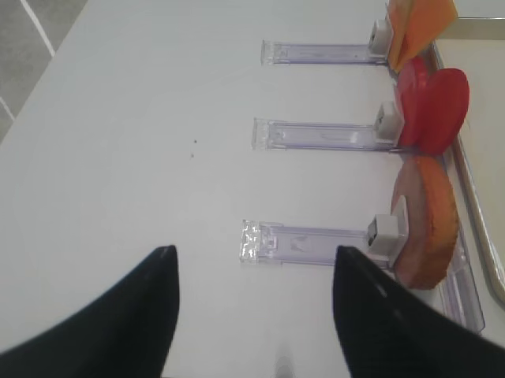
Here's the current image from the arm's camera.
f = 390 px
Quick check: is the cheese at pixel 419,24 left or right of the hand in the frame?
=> right
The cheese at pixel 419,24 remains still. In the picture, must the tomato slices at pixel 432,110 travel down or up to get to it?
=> up
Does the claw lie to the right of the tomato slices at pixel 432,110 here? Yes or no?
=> no
